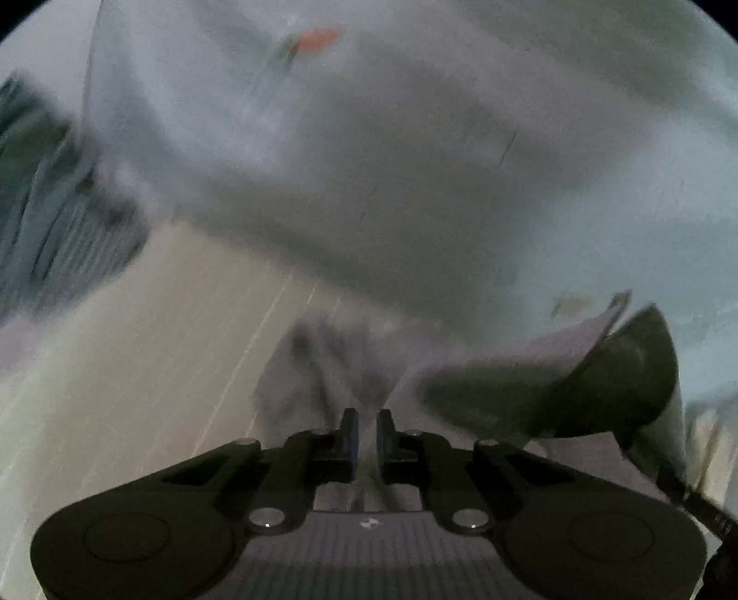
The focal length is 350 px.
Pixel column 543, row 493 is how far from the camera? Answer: 6.2 centimeters
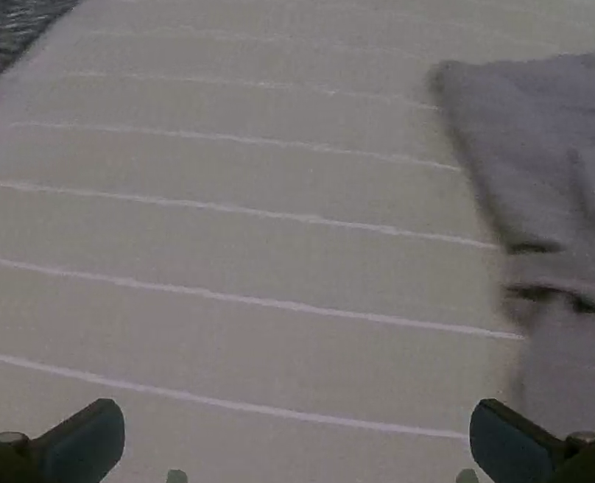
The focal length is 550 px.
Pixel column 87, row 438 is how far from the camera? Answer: 10.7 centimeters
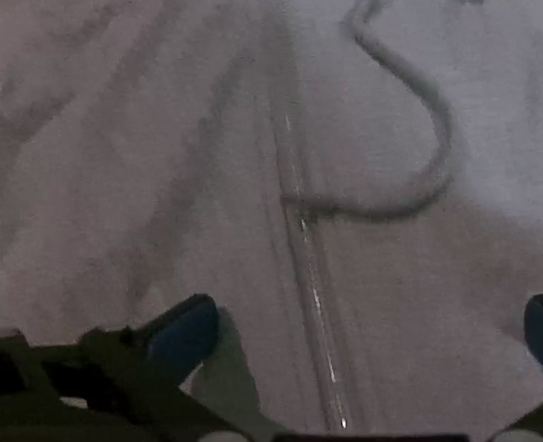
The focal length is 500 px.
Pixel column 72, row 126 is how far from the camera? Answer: 21.0 centimeters
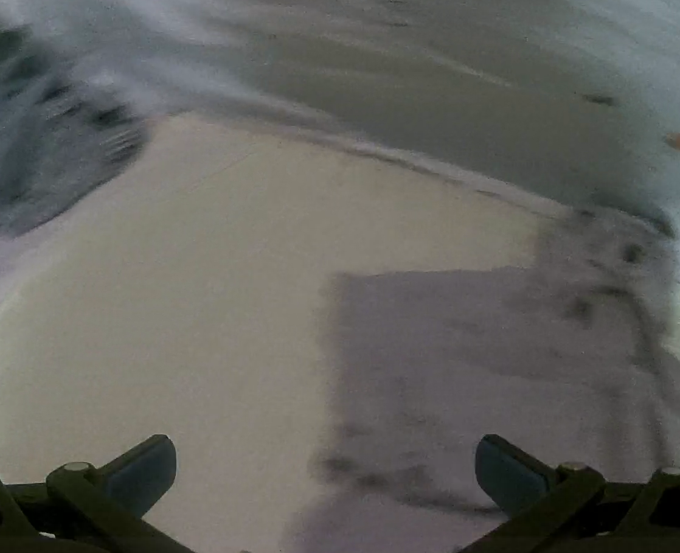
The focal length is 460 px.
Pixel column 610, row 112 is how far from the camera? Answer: 38.1 centimeters
